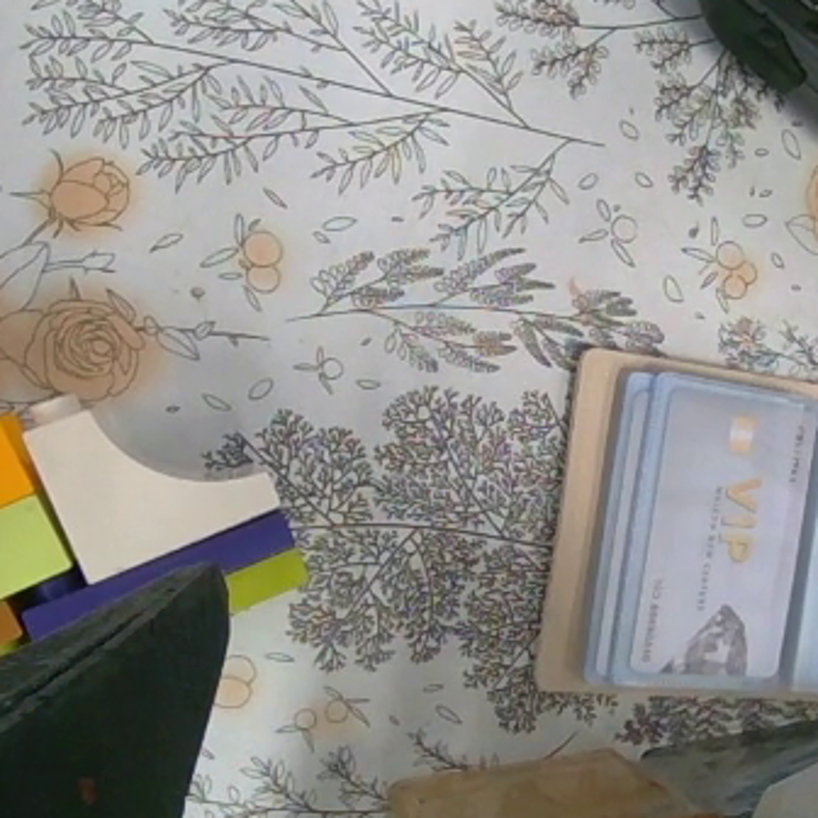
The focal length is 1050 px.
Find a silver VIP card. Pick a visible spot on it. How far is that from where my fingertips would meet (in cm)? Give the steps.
Where the fingertips would meet: pixel (532, 593), depth ≈ 14.9 cm
Silver VIP card: pixel (726, 492), depth ≈ 33.0 cm
Ahead = object depth - fingertip depth = 33.0 - 14.9 = 18.1 cm
Right of the fingertips ≈ 5.8 cm
Down from the fingertips ≈ -0.9 cm
Straight-line distance = √(ahead² + right² + down²) = √(18.1² + 5.8² + (-0.9)²) = 19.0 cm
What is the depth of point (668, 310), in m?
0.323
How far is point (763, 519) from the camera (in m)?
0.335
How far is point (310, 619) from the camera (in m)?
0.293
